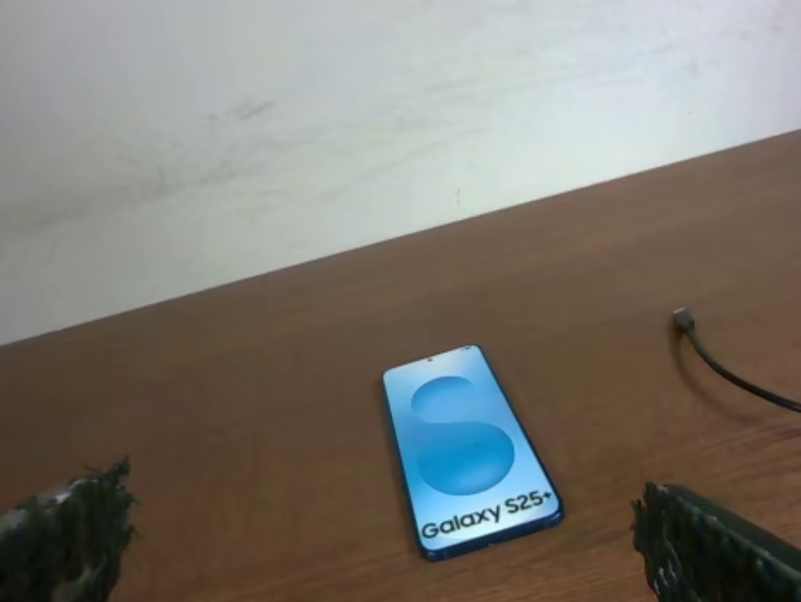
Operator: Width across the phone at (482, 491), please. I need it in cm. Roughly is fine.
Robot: I'd put it at 7 centimeters.
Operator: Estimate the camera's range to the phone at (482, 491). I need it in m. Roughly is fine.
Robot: The phone at (482, 491) sits about 0.30 meters away.
